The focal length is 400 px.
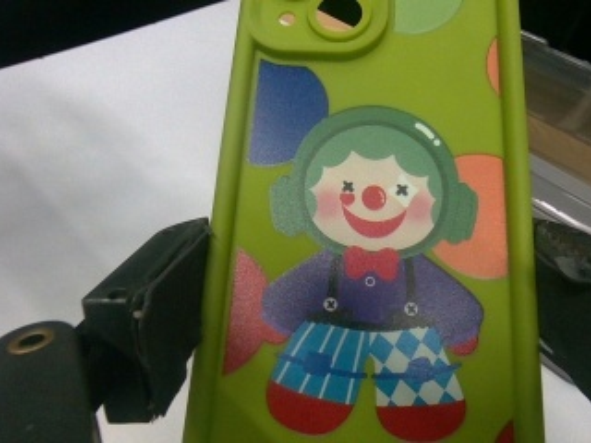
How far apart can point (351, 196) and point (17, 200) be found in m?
0.290

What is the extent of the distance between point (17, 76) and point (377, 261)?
42.9 cm

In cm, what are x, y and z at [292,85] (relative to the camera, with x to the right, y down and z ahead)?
(0.0, -3.2, 9.5)

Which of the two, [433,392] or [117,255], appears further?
[117,255]

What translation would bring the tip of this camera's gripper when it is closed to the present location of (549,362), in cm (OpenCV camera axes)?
(13.3, 7.5, 11.4)

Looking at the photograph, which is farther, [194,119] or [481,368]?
[194,119]

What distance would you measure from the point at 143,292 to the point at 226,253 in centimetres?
2.4

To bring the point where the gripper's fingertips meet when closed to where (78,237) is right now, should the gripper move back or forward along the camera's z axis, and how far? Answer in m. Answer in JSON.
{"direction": "forward", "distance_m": 0.163}

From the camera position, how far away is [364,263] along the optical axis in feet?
0.271

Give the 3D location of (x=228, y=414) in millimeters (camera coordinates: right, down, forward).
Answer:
(-13, 38, 80)

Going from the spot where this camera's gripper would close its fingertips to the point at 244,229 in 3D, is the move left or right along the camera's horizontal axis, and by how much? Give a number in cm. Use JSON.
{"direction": "left", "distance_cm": 2.8}

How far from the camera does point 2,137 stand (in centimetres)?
33.0

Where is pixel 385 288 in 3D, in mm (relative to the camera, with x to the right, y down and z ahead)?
(18, 14, 81)

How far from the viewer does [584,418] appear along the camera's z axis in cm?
21.1

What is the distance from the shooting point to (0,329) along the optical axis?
0.232 metres

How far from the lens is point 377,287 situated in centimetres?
8.1

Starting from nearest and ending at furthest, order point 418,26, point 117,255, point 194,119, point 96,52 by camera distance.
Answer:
1. point 418,26
2. point 117,255
3. point 194,119
4. point 96,52

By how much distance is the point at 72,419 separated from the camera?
4.8cm

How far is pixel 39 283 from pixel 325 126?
0.234 meters

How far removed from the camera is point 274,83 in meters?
0.096

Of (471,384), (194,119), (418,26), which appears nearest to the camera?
(471,384)

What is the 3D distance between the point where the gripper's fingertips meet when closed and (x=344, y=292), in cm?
3.1

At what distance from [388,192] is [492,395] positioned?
0.045m

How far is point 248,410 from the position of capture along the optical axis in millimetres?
80

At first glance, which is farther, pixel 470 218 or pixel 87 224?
pixel 87 224

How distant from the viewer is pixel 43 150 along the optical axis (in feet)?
1.063
